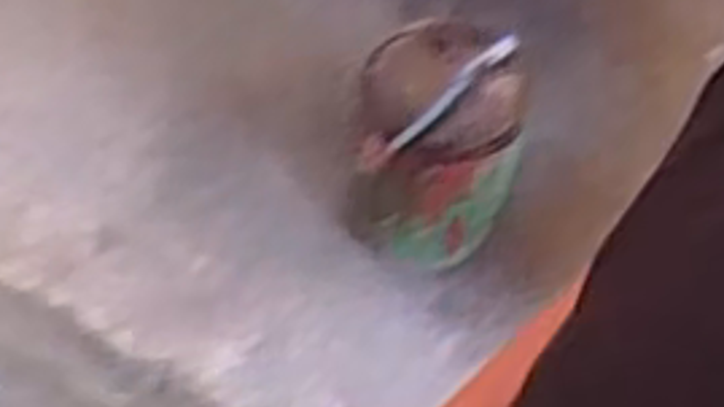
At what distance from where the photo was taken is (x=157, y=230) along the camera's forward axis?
1682 mm

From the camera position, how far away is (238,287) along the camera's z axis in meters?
1.662

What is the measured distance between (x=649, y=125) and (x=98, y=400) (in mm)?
682

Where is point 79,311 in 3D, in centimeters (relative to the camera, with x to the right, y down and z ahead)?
(-28.4, 10.8, 162.4)

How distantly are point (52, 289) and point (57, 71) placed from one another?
264mm

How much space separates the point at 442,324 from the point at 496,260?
95 millimetres

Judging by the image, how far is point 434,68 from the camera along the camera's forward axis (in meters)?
1.604

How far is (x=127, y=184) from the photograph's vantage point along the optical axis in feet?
5.577

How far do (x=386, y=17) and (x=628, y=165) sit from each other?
41.9cm

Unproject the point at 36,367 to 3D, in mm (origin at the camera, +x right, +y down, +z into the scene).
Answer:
(-318, 160, 1580)

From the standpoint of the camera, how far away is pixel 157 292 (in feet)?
5.403

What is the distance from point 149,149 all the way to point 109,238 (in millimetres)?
112

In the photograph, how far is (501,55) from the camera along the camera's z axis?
1.622 metres

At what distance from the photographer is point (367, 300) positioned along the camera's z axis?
5.490 feet

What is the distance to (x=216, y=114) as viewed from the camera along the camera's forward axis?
68.99 inches

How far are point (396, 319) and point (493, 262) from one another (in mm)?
126

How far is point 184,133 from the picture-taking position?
5.699 ft

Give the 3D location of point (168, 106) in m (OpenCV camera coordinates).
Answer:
(-0.214, -0.108, 1.768)
